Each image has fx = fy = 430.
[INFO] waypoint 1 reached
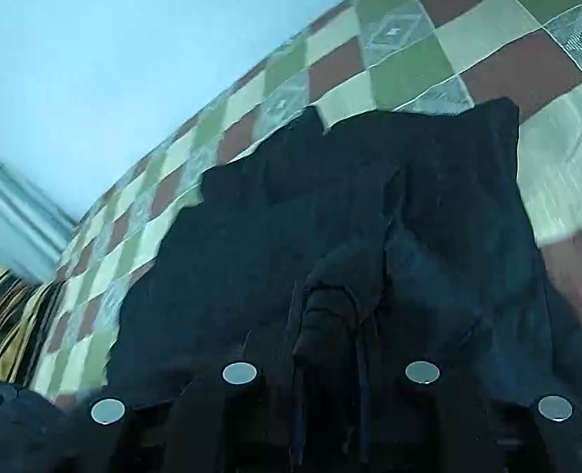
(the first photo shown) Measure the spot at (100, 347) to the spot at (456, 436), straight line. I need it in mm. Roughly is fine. That's roughly 694 mm.
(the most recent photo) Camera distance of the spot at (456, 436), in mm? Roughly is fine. 65 mm, roughly.
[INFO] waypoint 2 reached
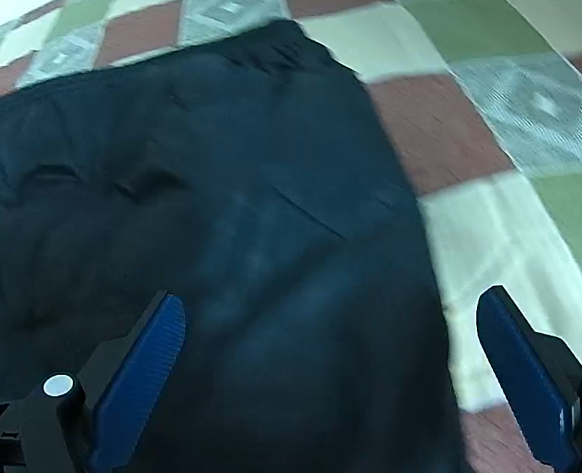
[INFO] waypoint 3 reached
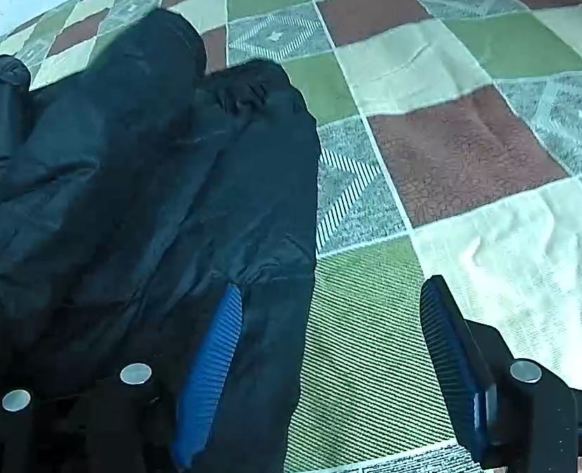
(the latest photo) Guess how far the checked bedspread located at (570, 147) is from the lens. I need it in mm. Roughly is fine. The checked bedspread located at (570, 147) sits about 219 mm away.
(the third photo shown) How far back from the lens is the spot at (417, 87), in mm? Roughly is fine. It's about 291 mm away.
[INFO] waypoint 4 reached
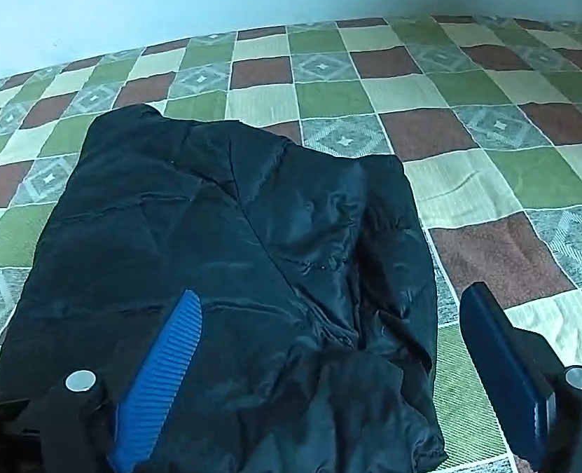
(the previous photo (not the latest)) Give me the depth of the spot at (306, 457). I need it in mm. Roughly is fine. Estimated at 165 mm.
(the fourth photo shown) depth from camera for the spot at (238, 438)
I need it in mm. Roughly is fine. About 176 mm from the camera.
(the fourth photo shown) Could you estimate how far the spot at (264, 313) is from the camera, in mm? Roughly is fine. Looks like 227 mm.
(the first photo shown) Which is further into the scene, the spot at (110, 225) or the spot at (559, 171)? Looks like the spot at (110, 225).
